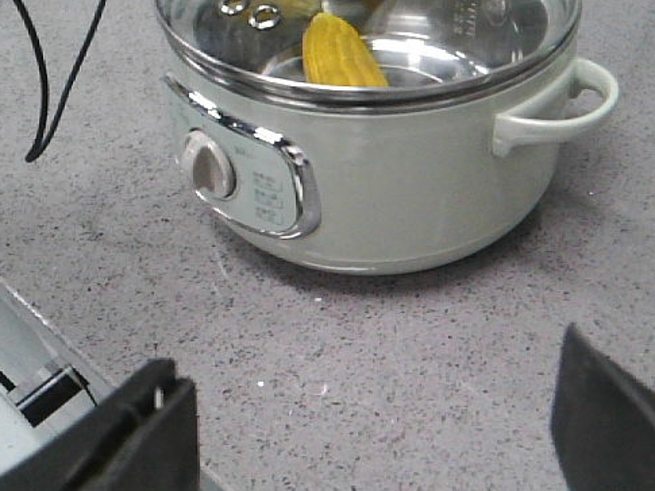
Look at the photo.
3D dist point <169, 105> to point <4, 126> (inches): 9.0
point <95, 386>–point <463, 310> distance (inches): 8.5
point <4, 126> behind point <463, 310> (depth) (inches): 5.9
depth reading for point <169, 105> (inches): 14.8
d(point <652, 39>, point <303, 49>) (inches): 13.4
